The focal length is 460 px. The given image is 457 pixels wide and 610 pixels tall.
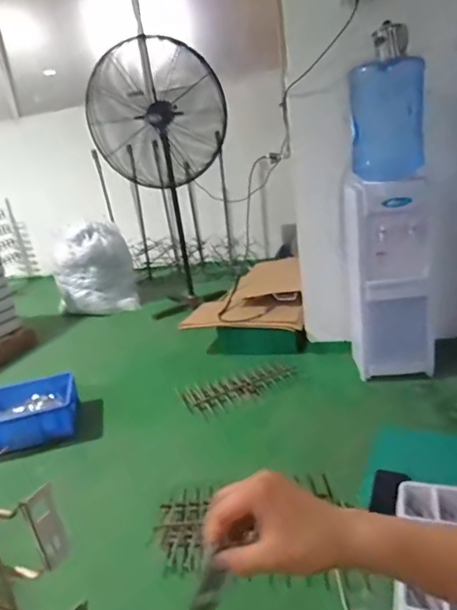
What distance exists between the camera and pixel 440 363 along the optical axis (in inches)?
68.87

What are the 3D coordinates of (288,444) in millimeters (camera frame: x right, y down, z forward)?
(222, 519, 1696)

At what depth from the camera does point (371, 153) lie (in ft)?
5.298

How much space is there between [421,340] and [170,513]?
1.079 metres

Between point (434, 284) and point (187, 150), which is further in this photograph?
point (187, 150)

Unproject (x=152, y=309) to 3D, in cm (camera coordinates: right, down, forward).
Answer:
(-45.2, 2.7, 272.0)

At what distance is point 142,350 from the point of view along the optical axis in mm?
2073

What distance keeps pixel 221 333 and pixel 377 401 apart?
2.434 ft

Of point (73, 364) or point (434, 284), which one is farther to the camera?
point (73, 364)

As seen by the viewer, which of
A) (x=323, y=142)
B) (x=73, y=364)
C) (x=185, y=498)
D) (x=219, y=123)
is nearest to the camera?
(x=185, y=498)

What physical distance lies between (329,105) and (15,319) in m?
1.953

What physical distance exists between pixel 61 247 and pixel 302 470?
189.1 cm

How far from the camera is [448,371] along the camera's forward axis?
5.832 feet

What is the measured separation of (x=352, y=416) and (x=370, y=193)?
79.8 centimetres

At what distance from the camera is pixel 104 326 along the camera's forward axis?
7.140 ft

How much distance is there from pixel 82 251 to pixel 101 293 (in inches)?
11.35

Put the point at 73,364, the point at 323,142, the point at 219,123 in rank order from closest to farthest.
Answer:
the point at 323,142
the point at 73,364
the point at 219,123

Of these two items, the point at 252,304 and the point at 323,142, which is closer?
the point at 323,142

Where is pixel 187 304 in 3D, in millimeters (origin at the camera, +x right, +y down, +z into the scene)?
(-252, -2, 2780)

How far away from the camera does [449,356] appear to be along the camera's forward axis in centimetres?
176.7

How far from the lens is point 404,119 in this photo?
1502 mm

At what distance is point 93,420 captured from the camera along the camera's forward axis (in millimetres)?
1761

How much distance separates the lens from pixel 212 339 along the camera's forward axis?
2.073 metres
